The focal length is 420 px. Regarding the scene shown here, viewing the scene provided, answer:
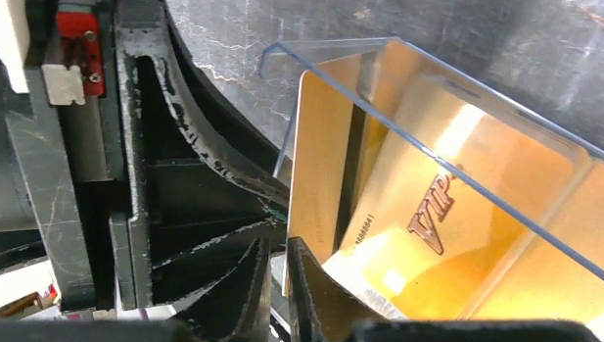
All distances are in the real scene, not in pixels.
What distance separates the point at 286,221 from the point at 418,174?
5.1 cm

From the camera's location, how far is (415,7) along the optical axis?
15.7cm

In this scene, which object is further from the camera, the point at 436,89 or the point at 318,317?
the point at 436,89

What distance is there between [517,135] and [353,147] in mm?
55

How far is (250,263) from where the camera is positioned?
113 millimetres

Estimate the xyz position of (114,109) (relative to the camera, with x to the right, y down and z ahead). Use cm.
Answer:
(-4.6, -1.5, 10.1)

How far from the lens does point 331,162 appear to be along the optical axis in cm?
15.5

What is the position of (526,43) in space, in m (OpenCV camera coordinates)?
(0.069, -0.039, 0.135)

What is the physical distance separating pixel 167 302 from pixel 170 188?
0.044m

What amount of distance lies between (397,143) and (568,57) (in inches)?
2.21

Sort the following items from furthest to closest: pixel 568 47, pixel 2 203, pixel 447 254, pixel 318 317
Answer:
pixel 447 254
pixel 568 47
pixel 2 203
pixel 318 317

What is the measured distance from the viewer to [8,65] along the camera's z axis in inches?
3.18

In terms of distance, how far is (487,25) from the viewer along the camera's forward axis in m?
0.142

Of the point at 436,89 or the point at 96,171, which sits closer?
the point at 96,171

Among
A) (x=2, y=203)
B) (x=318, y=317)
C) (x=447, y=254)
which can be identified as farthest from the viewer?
(x=447, y=254)

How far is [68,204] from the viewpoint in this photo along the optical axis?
0.103 meters

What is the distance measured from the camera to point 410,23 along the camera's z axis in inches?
6.28

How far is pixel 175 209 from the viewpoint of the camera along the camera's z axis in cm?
13.7

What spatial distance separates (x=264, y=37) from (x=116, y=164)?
0.126 metres

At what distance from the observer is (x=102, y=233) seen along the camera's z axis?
0.405 ft

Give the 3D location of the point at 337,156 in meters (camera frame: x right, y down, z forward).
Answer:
(0.013, -0.005, 0.156)

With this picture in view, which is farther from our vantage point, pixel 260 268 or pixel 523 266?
pixel 523 266

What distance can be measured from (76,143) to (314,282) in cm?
6.8
